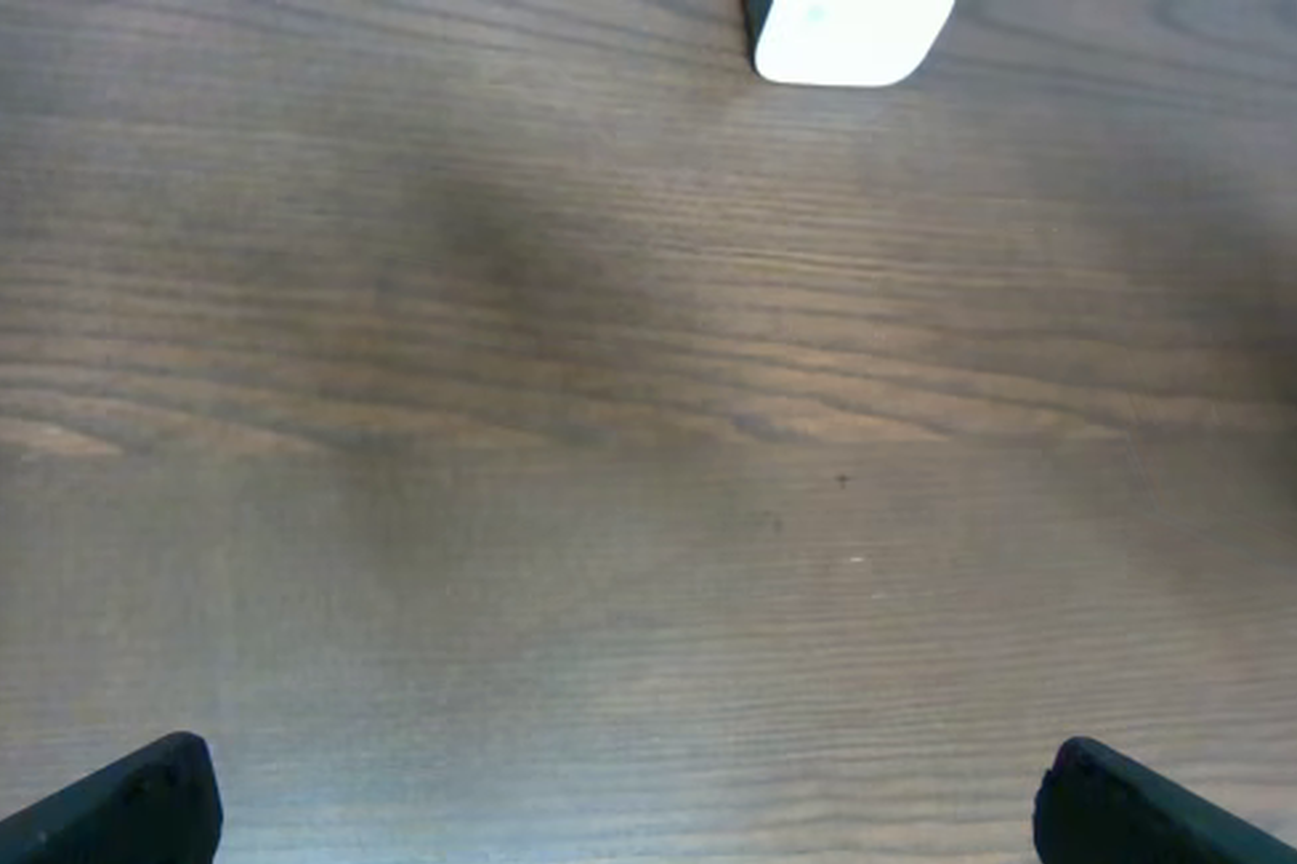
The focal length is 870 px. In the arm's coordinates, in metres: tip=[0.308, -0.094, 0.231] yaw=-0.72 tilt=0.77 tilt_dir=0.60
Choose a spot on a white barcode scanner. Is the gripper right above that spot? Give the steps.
White barcode scanner: pixel (886, 43)
Going straight down, the gripper lands at: (470, 746)
Gap right in the picture ≈ 0.175 m
Gap up in the picture ≈ 0.321 m
Picture right, in the arm's axes = (cos(yaw), sin(yaw)) = (cos(-0.72), sin(-0.72)) = (0.752, -0.659)
Picture up, in the arm's axes = (-sin(yaw), cos(yaw)) = (0.659, 0.752)
Move = gap right · picture right + gap up · picture up = 0.175 · (0.752, -0.659) + 0.321 · (0.659, 0.752) = (0.343, 0.126) m
Goal = tip + move = (0.308, -0.094) + (0.343, 0.126) = (0.651, 0.032) m
Length of the move = √(0.343² + 0.126²) = 0.365 m
Lined up (within 0.02 m)? 0.365 ≥ 0.02, so no
